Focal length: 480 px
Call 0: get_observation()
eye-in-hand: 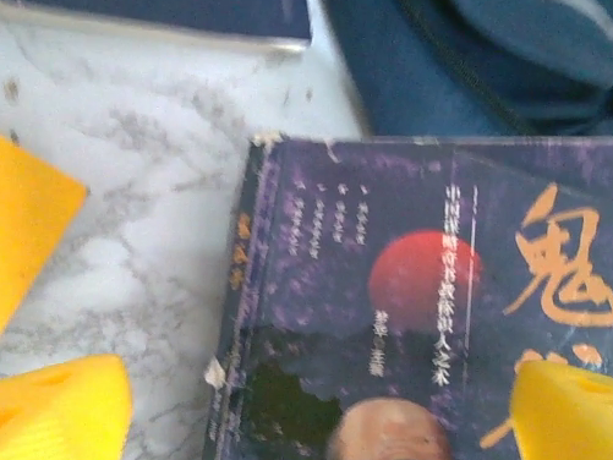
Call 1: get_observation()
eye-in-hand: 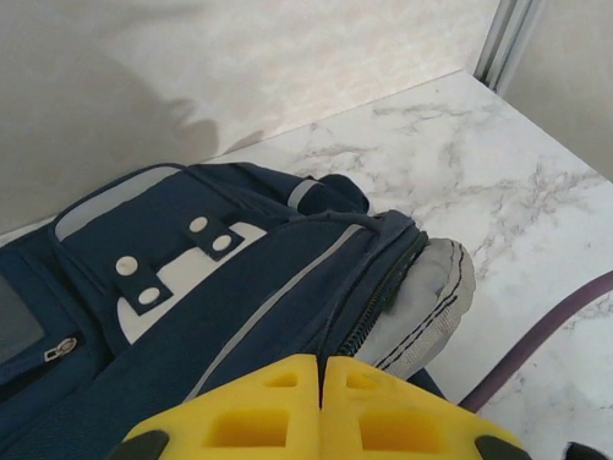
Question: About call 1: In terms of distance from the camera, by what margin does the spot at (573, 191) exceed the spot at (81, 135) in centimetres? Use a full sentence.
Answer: Depth-wise, the spot at (573, 191) exceeds the spot at (81, 135) by 10.9 cm.

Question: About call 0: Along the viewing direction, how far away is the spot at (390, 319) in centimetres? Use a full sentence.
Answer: In camera coordinates, the spot at (390, 319) has a depth of 16.3 cm.

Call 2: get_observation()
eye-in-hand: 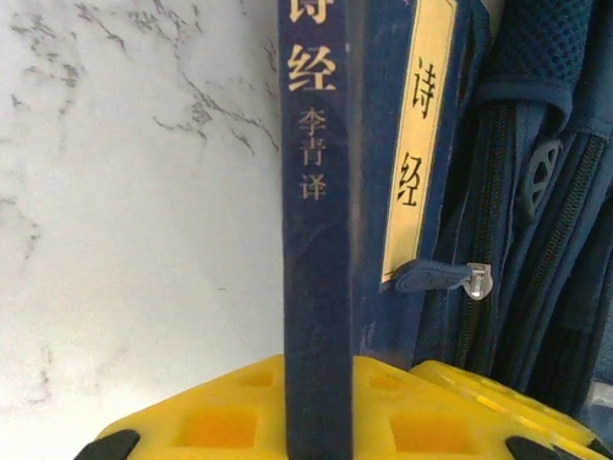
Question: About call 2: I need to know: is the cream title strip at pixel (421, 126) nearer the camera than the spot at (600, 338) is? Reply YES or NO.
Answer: YES

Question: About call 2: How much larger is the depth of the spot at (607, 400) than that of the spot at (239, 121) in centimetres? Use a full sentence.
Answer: The spot at (607, 400) sits deeper in the scene than the spot at (239, 121), by 7.4 cm.

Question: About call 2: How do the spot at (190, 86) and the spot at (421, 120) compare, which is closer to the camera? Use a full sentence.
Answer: Of the spot at (190, 86) and the spot at (421, 120), nearest the camera position is the spot at (190, 86).

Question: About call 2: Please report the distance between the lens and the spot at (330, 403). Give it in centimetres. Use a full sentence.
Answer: The photo places the spot at (330, 403) at a depth of 5.9 cm.

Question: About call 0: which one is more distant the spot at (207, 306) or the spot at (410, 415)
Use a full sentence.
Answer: When the spot at (207, 306) and the spot at (410, 415) are compared by camera distance, the farther is the spot at (207, 306).

